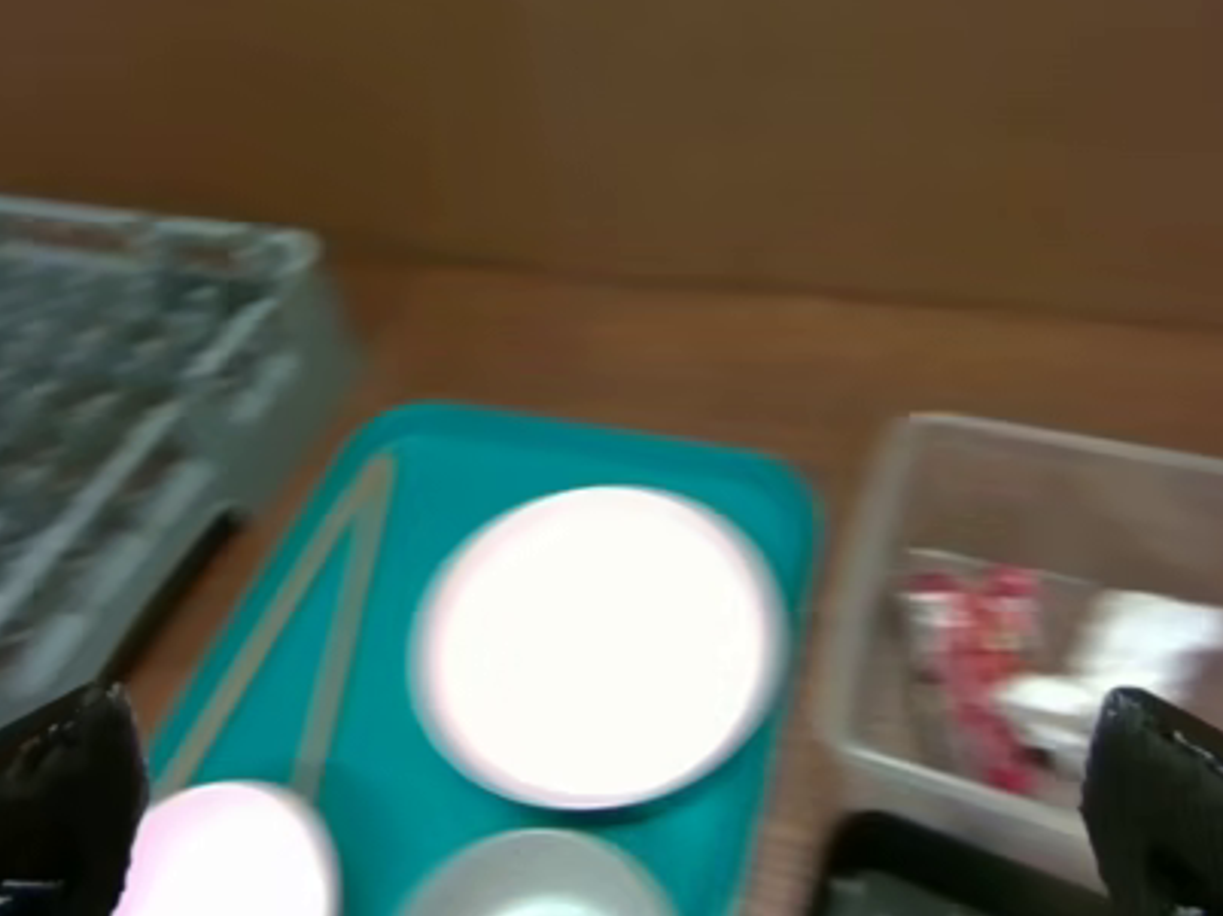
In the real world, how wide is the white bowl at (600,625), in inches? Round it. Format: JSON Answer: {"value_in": 8}
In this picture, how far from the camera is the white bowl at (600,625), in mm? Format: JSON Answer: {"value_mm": 530}
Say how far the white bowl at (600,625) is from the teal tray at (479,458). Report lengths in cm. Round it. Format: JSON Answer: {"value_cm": 16}
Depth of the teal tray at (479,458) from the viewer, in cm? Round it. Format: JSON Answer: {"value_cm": 64}
